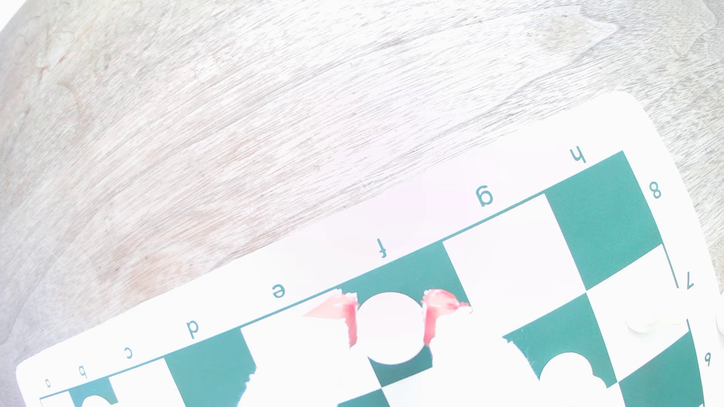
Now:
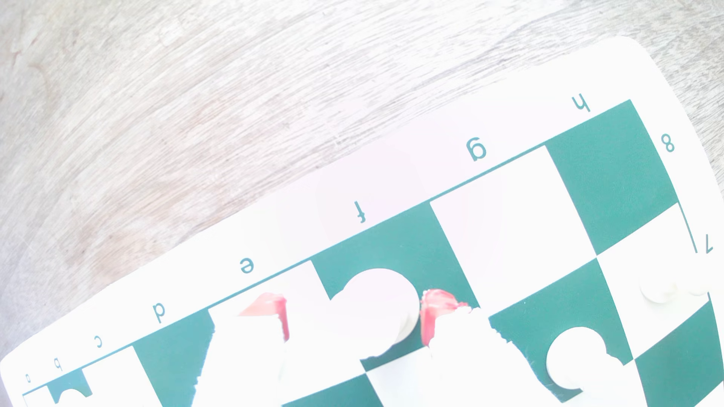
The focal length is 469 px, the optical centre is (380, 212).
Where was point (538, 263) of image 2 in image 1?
[534, 296]
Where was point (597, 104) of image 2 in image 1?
[592, 155]
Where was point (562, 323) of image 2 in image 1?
[554, 348]
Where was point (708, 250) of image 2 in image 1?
[689, 286]
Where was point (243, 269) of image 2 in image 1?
[275, 294]
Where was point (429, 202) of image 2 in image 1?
[442, 242]
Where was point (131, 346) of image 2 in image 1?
[163, 358]
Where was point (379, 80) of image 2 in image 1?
[401, 130]
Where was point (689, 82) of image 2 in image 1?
[679, 132]
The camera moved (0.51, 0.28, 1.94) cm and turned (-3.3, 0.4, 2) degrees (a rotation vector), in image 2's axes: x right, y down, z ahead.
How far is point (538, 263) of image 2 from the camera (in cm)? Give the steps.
Same point in image 1: (534, 296)
Lens distortion: too large to triangulate
Estimated depth ≈ 12.6 cm
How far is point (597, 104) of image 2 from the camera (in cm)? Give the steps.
Same point in image 1: (592, 155)
Lens distortion: too large to triangulate
Estimated depth ≈ 12.8 cm
